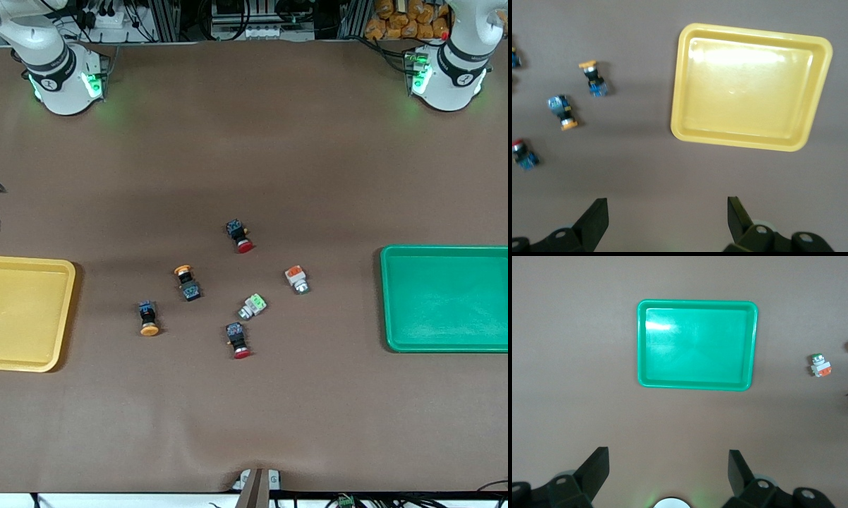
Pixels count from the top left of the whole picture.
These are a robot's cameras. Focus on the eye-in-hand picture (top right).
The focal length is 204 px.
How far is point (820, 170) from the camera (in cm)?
53.5
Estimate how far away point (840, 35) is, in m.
0.445
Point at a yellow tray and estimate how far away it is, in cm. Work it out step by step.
Location: (748, 144)
Edges: (674, 80), (820, 97)
Apparent size = √((820 - 674)² + (97 - 80)²) = 147 px
Actual size ≈ 33.8 cm
Depth = focal length × actual size / apparent size = 204 × 33.8 / 147 = 46.9 cm
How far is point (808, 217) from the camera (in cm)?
57.5
